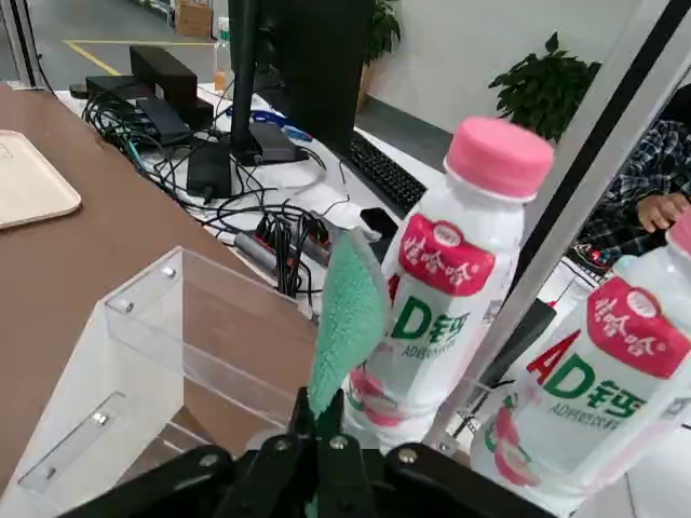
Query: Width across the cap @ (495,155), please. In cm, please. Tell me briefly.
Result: In reality, the cap @ (495,155) is 3.8 cm wide.
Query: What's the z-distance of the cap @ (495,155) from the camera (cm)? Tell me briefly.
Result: Seen from the camera, the cap @ (495,155) lies at a depth of 15.4 cm.
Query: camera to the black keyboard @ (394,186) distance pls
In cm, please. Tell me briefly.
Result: The black keyboard @ (394,186) appears at a camera distance of 96.3 cm.
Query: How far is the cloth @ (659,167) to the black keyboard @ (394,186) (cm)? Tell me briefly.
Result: The distance of the cloth @ (659,167) from the black keyboard @ (394,186) is about 85.6 cm.
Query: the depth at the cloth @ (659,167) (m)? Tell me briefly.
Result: Seen from the camera, the cloth @ (659,167) lies at a depth of 1.220 m.
